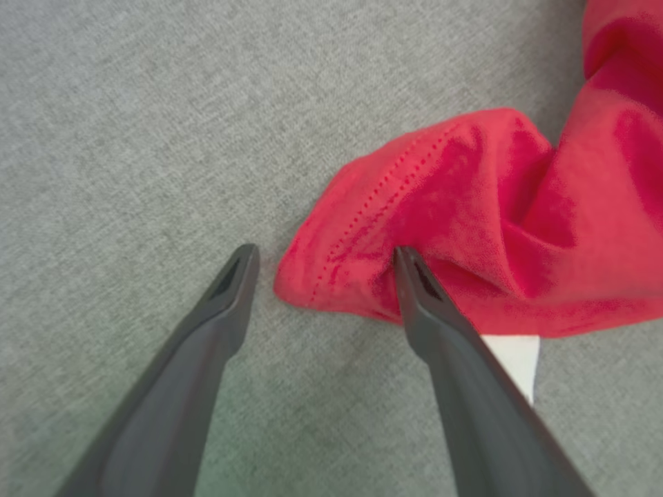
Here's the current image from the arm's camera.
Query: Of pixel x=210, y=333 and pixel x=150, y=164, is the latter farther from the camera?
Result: Yes.
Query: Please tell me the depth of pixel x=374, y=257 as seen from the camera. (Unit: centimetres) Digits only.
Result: 9.7
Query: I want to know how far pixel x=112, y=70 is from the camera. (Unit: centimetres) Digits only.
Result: 10.5
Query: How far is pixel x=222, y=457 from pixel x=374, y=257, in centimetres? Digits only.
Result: 7.1
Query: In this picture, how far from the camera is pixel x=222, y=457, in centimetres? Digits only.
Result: 9.3
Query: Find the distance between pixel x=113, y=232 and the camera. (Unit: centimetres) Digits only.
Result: 9.6
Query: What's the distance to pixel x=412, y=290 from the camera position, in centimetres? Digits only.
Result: 8.6
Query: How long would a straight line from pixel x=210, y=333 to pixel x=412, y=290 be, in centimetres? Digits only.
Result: 4.9
